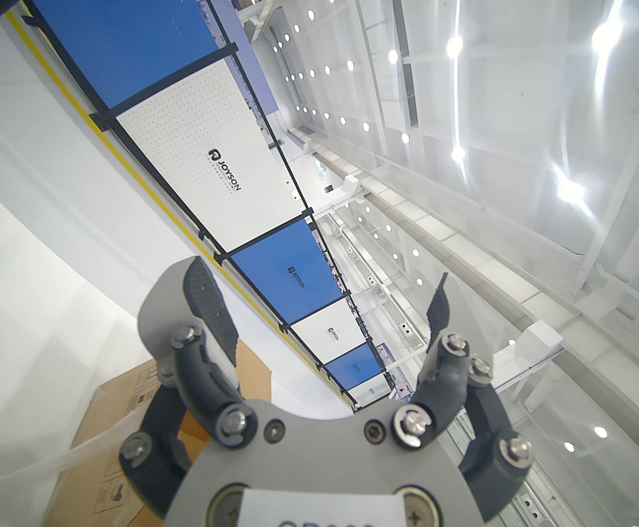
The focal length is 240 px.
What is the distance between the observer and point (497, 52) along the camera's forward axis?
20.125 feet

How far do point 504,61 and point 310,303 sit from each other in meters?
8.619

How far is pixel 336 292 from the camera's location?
11.484ft

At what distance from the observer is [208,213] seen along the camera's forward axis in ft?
7.646

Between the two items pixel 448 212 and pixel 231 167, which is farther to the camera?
pixel 448 212

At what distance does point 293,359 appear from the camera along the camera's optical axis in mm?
3502

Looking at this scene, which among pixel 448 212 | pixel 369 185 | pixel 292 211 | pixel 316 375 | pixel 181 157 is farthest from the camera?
pixel 369 185

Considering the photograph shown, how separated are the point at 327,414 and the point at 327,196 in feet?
41.476

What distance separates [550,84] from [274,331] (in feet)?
28.748

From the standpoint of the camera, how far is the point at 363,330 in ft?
13.930

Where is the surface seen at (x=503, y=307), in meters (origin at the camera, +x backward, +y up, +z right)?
(-8.400, -1.578, 6.397)

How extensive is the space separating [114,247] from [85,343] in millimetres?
1264

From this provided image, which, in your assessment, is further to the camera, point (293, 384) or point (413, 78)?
point (413, 78)

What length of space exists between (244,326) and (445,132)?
10.562 meters

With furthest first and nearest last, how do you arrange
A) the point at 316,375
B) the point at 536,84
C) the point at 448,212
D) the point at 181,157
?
the point at 448,212, the point at 536,84, the point at 316,375, the point at 181,157

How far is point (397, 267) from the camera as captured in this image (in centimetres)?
1360.5

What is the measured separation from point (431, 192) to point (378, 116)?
188.48 inches

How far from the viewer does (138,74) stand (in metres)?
1.604

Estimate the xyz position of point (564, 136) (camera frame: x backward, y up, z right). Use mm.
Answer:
(-5792, 3386, 6372)

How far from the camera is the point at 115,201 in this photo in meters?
1.500

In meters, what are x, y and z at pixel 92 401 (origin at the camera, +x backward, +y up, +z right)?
(-0.356, -0.223, -0.378)

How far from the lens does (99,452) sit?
27.2 centimetres

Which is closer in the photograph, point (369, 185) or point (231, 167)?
point (231, 167)
